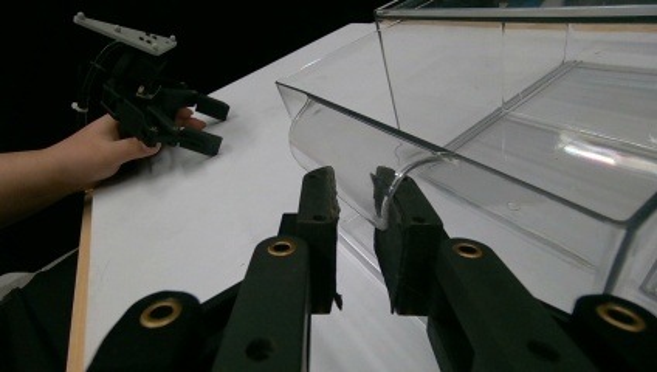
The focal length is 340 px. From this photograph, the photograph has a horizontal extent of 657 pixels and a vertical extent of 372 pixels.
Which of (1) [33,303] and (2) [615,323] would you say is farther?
(1) [33,303]

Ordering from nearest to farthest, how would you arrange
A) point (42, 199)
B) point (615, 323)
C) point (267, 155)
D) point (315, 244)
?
point (615, 323)
point (315, 244)
point (267, 155)
point (42, 199)

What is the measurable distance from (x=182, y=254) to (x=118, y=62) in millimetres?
215

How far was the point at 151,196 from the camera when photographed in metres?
0.346

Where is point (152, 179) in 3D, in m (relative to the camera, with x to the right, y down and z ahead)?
(-0.196, -0.007, 0.376)

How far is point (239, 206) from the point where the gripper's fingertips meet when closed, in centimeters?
18.8

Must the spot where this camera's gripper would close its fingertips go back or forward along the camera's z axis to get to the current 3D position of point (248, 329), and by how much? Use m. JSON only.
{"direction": "back", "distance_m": 0.061}

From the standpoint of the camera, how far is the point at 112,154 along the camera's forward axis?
0.354 meters

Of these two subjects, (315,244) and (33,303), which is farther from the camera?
(33,303)

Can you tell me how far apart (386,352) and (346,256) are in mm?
62

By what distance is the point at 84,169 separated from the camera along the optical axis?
1.190 feet

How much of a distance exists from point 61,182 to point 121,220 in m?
0.113

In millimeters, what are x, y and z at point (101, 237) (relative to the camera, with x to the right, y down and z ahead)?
(-211, 49, 311)

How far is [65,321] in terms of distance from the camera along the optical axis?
0.322 m

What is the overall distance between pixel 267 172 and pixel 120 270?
142 millimetres

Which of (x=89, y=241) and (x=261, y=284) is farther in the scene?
(x=89, y=241)

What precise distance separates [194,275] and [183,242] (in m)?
0.043

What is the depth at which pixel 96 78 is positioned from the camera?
0.350 metres

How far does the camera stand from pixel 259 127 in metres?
0.396

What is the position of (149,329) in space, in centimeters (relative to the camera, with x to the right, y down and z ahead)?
(-2.9, 2.3, 5.4)

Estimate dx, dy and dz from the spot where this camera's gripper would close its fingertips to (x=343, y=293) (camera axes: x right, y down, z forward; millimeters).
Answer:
(0, 53, 72)

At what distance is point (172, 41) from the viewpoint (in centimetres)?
36.5

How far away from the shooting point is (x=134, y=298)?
0.234 metres

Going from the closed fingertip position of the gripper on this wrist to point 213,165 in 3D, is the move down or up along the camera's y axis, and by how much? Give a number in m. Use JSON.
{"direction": "up", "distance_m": 0.028}

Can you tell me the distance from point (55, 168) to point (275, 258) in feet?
1.339

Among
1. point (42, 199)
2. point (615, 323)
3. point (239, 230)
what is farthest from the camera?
point (42, 199)

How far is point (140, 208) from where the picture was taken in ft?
1.088
